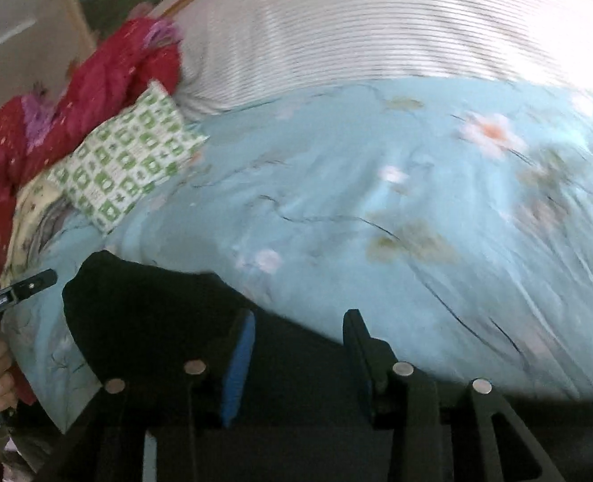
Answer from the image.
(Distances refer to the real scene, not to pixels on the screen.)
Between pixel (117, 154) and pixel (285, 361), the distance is 22 inches.
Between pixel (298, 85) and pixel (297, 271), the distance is 17 inches.
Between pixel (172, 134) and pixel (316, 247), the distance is 19 inches.
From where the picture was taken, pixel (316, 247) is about 10 inches away.
